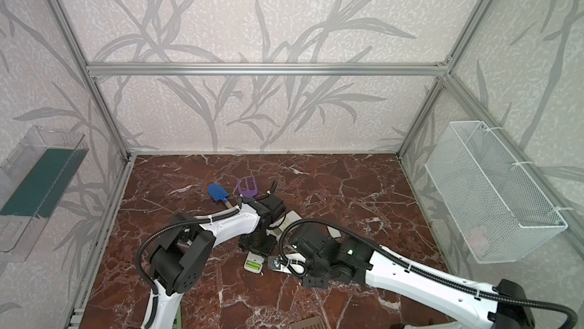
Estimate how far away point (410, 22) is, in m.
0.884
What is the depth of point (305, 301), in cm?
86.1
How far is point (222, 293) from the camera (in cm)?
87.6
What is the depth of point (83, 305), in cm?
86.9
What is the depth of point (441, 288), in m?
0.455
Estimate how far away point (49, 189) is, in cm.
65.0
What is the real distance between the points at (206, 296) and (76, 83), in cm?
80.2
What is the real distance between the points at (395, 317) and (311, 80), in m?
0.801
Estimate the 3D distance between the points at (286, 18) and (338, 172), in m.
0.615
